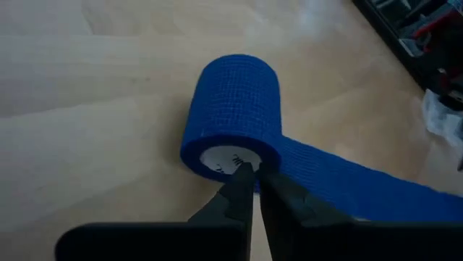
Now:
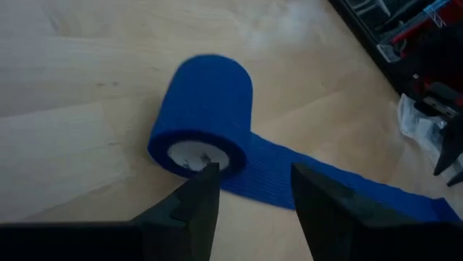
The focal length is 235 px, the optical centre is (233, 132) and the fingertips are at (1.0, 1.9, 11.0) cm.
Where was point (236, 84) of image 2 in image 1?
[265, 85]
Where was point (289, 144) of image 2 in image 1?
[314, 143]
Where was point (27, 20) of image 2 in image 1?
[66, 20]
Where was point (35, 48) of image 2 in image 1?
[73, 46]
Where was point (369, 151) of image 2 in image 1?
[393, 148]
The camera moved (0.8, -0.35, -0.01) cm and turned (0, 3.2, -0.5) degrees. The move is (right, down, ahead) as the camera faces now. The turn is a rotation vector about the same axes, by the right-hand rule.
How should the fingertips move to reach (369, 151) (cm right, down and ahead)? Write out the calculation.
In image 1: (393, 148)
Lens distortion: small
Corrected for the turn = (393, 148) rotated by (0, -3.2, 0.5) degrees = (374, 149)
Shift in x = 374 - 369 = 5 px, too small to triangulate
Depth ≈ 31.3 cm
Right of the camera ≈ 18.3 cm
Down from the camera ≈ 2.5 cm
From the fingertips = (right, down, depth) - fingertips = (18.3, 2.5, 31.3) - (1.0, 1.9, 11.0) = (17.3, 0.6, 20.3) cm
Would the fingertips close on that exact spot? no
